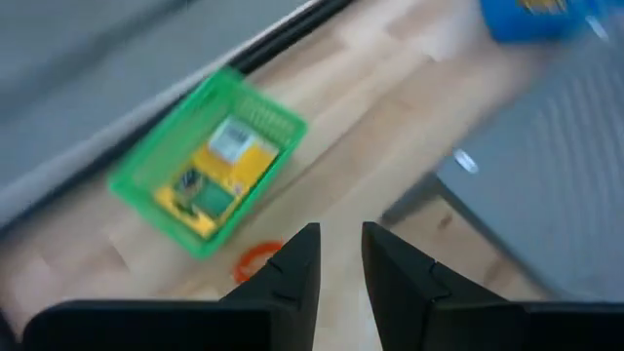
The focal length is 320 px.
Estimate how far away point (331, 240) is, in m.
0.312
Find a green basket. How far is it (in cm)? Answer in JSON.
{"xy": [224, 97], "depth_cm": 31.6}
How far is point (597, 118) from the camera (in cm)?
21.2
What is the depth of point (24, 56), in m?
0.381
